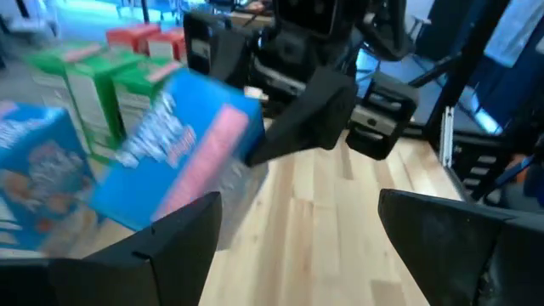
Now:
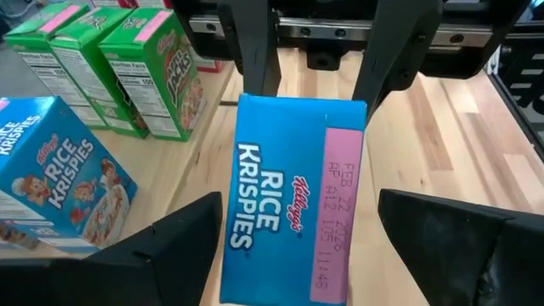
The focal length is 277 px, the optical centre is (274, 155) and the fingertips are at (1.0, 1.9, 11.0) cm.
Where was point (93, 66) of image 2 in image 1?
[99, 94]
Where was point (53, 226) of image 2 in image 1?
[20, 232]
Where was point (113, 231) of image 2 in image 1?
[72, 253]
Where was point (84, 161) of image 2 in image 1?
[68, 173]
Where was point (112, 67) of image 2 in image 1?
[117, 98]
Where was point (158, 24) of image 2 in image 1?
[169, 70]
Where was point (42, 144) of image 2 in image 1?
[37, 145]
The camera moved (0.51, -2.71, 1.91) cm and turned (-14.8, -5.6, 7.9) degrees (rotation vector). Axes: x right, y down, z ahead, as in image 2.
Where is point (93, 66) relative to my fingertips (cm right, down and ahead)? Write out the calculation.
Same point in image 1: (99, 94)
Lens distortion: small
Without the rotation = (99, 94) rotated by (14.8, 5.6, -7.9) degrees = (111, 44)
Parallax in y = 44 − 66 = -22 px
Pixels from centre = 44 − 155 = -111 px
Depth = (focal length × move down − pixels from centre × move ahead) ÷ parallax = (277 × (-2.71) − (-111) × 1.91) ÷ (-22) = (-750.67 − (-212.01)) ÷ (-22) = -538.66 ÷ (-22) = 24.5 cm
Right of the camera ≈ -16.3 cm
Down from the camera ≈ -8.0 cm
Offset = (right, down, depth) − fingertips = (-16.3, -8.0, 24.5) − (1.0, 1.9, 11.0) = (-17.3, -9.9, 13.5) cm
Between the fingers? no
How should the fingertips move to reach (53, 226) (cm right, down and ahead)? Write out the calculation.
Same point in image 1: (20, 232)
Lens distortion: small
Without the rotation = (20, 232) rotated by (14.8, 5.6, -7.9) degrees = (83, 184)
Parallax in y = 184 − 226 = -42 px
Pixels from centre = 184 − 155 = 29 px
Depth = (focal length × move down − pixels from centre × move ahead) ÷ parallax = (277 × (-2.71) − 29 × 1.91) ÷ (-42) = (-750.67 − 55.39) ÷ (-42) = -806.06 ÷ (-42) = 19.2 cm
Right of the camera ≈ -15.5 cm
Down from the camera ≈ 5.0 cm
Offset = (right, down, depth) − fingertips = (-15.5, 5.0, 19.2) − (1.0, 1.9, 11.0) = (-16.5, 3.1, 8.2) cm
Between the fingers? no
